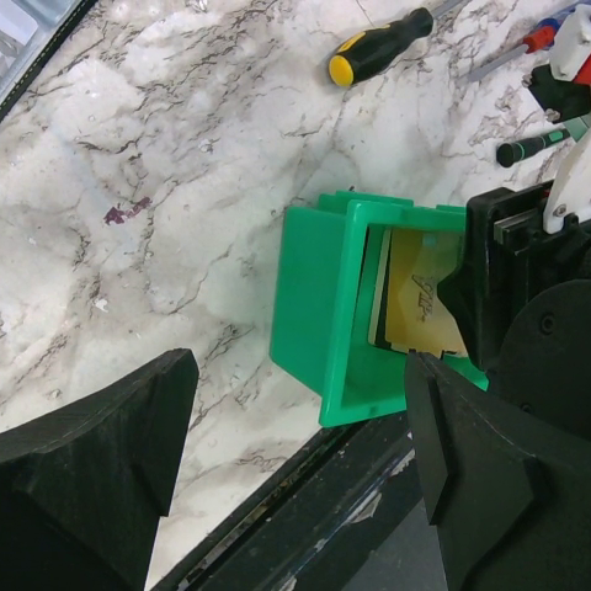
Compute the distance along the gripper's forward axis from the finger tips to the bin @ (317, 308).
4 inches
